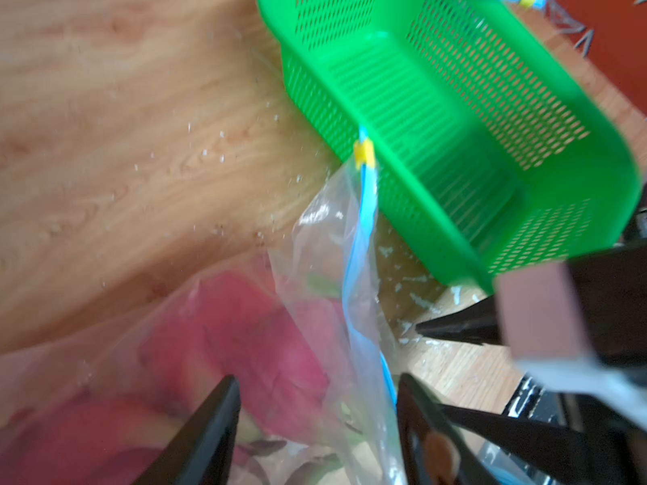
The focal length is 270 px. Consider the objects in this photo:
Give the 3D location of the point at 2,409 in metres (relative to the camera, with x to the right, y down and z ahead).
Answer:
(-0.223, 0.108, 0.185)

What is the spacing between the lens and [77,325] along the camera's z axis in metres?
0.208

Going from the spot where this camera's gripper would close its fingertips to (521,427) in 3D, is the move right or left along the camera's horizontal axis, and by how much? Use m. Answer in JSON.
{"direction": "right", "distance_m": 0.119}

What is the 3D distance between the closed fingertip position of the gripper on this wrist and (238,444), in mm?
157

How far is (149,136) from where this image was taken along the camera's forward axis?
0.262m

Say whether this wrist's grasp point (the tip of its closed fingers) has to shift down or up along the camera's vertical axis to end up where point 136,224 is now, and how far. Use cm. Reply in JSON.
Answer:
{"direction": "up", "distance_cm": 6.3}

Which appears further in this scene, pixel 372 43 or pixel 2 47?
pixel 372 43

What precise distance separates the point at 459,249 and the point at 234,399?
0.658ft

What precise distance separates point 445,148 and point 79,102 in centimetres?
40.9

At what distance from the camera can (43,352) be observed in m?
0.198

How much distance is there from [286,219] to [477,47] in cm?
31.2

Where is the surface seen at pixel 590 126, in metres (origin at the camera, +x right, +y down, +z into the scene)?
(0.294, -0.120, 0.305)

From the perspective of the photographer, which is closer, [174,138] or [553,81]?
[174,138]

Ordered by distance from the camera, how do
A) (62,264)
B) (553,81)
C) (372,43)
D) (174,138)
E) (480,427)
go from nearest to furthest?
(480,427)
(62,264)
(174,138)
(553,81)
(372,43)

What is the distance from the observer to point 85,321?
210 mm

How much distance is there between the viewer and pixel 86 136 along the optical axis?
247 millimetres

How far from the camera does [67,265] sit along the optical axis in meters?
0.216

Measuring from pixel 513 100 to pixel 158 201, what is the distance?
0.420 meters

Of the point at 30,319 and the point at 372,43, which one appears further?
the point at 372,43

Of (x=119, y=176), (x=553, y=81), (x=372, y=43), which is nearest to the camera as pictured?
(x=119, y=176)

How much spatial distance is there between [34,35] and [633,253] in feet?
1.578

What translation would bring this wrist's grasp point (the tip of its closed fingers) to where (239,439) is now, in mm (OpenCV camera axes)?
(-61, 92, 111)

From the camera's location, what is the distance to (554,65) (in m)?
0.301

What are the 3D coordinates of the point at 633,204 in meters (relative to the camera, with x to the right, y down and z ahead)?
(0.287, -0.033, 0.259)

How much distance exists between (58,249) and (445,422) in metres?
0.291

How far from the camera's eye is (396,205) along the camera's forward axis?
26.9 cm

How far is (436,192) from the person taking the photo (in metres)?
0.331
